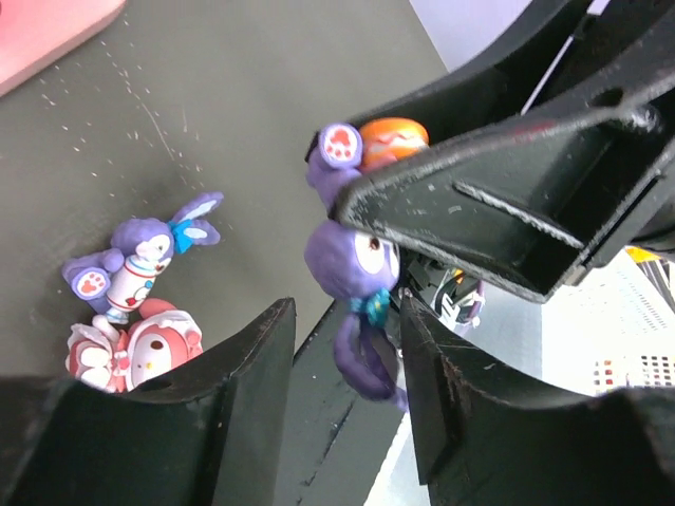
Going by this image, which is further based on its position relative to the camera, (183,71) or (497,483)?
(183,71)

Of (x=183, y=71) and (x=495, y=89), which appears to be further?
(x=183, y=71)

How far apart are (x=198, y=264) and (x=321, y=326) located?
0.106 meters

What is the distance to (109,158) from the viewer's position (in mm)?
240

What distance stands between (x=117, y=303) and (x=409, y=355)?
0.491ft

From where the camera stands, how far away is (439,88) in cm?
15.4

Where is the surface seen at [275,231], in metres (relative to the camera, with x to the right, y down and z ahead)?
(-0.046, -0.016, 0.308)

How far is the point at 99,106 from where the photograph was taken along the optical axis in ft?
0.796

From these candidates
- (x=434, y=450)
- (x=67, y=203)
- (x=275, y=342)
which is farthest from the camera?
(x=67, y=203)

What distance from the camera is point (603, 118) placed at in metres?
0.112

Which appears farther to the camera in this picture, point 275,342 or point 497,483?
point 275,342

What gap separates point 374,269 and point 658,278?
118.2cm

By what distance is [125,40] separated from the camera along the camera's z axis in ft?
0.856

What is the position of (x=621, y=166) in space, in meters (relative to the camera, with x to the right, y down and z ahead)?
(0.087, -0.026, 0.124)

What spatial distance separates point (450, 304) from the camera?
437 millimetres

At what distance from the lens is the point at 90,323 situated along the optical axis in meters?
0.216

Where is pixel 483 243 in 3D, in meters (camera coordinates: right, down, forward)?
(0.049, -0.003, 0.138)

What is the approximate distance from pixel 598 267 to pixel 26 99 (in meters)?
0.282

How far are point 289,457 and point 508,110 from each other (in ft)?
0.801

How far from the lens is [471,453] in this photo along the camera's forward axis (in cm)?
6.1

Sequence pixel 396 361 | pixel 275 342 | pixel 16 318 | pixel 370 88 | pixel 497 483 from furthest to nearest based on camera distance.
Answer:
pixel 370 88 → pixel 16 318 → pixel 396 361 → pixel 275 342 → pixel 497 483

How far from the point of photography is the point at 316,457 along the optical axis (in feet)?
0.938

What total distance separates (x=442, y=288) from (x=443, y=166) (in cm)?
32.1
